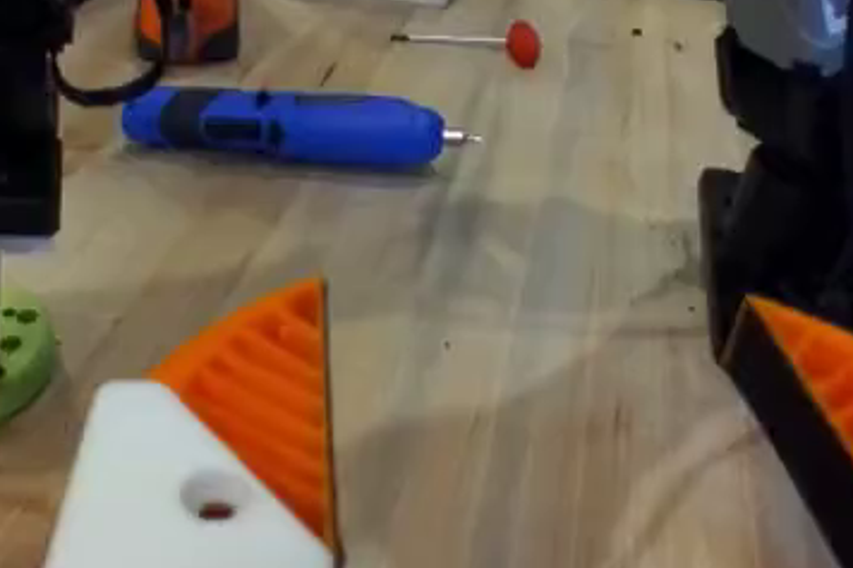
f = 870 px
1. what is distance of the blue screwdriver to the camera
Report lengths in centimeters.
54.0
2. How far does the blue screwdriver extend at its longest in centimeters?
23.6
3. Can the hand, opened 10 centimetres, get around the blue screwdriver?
Yes
